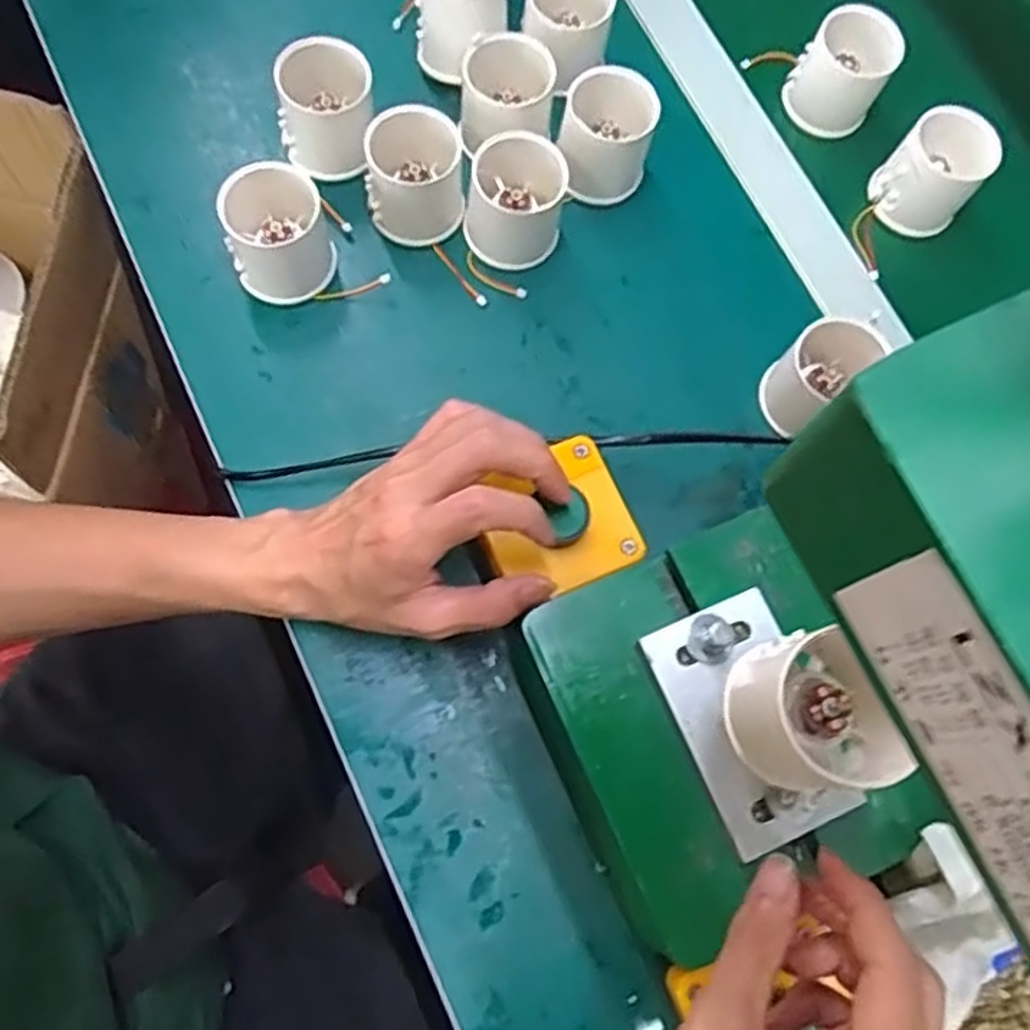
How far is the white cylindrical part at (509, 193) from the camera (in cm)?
48.0
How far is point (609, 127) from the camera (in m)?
0.47
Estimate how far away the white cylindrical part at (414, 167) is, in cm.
47.9
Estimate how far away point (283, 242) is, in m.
0.43
